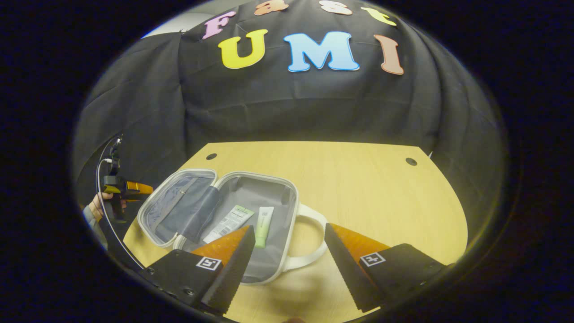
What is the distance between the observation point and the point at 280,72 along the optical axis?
592 millimetres

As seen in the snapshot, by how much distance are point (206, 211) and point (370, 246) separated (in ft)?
1.005

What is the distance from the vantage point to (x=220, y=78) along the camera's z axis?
25.64 inches

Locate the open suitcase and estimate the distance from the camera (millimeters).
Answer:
(269, 197), 359 millimeters

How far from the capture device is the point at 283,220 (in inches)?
12.21

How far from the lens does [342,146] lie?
0.562 m

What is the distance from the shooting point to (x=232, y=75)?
0.635 m

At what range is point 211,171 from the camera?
36.9 centimetres

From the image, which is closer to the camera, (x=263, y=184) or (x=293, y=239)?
(x=293, y=239)

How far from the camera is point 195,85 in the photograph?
68.9cm

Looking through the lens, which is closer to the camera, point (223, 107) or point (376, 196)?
point (376, 196)

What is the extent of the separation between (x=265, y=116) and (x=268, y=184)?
542 mm

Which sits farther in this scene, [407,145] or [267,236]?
[407,145]

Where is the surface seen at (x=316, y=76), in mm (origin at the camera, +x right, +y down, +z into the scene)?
(139, -496, 574)

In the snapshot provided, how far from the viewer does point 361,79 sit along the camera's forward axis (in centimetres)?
51.9

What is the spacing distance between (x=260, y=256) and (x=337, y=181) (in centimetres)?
30.9

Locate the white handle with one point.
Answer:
(314,237)

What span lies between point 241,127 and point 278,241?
0.744 metres

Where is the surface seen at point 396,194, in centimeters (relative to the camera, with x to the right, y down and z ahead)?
(31.6, 9.6, 32.3)
